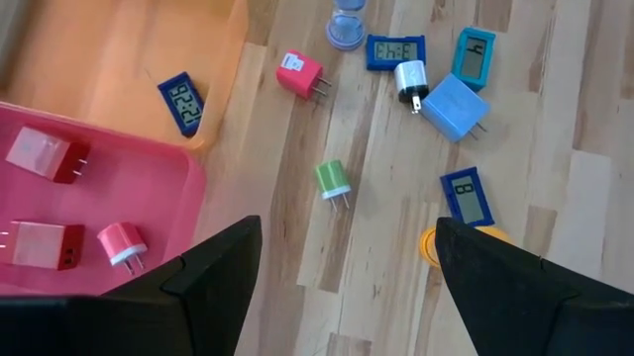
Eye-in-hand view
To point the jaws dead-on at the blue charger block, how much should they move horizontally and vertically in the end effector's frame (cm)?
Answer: 12.6 centimetres right; 1.4 centimetres up
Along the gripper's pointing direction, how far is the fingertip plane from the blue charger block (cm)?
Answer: about 23.5 centimetres
